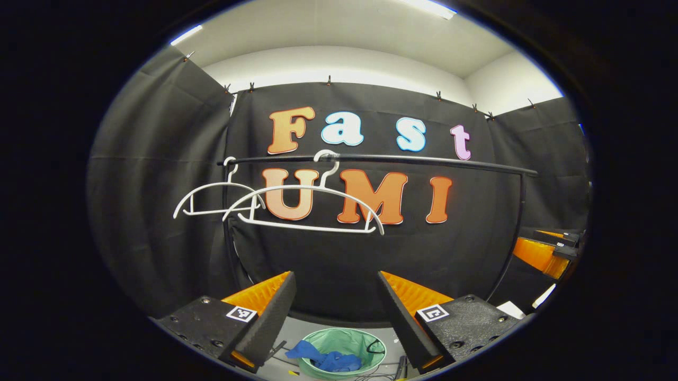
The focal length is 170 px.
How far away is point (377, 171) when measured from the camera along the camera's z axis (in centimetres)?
81.7

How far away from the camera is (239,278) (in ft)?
2.911

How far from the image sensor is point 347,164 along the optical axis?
84.0cm

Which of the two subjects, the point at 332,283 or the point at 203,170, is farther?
the point at 332,283

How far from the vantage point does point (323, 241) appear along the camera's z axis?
889 millimetres

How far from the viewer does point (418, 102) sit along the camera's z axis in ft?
2.486

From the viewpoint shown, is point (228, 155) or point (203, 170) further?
point (228, 155)

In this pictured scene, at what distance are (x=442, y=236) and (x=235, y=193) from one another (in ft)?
4.095

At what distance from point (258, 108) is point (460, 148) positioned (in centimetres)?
126.8

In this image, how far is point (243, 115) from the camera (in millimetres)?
914

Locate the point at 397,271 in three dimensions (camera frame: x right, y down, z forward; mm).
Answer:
(336, 512, 824)

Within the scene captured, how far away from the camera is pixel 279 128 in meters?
0.889

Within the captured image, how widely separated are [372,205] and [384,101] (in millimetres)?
657

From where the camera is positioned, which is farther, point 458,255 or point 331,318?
point 331,318

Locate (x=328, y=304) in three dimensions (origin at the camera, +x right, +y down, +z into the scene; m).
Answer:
(-0.070, 0.868, 0.916)

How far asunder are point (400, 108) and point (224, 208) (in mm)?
1224

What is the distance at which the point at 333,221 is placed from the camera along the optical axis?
0.869 m
